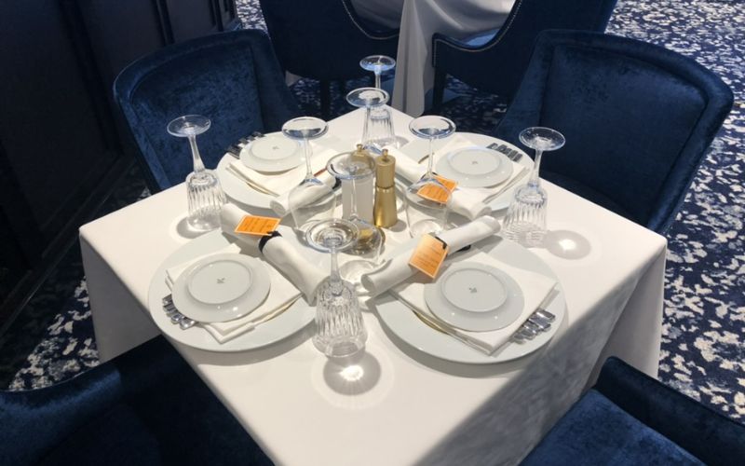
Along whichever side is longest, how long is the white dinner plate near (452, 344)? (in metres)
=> 0.28 m.
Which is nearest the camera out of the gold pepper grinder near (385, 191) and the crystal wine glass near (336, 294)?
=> The crystal wine glass.
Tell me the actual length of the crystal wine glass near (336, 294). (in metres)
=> 0.22 m.
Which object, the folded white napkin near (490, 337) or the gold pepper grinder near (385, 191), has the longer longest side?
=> The folded white napkin.
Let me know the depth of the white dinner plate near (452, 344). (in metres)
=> 1.32 m.
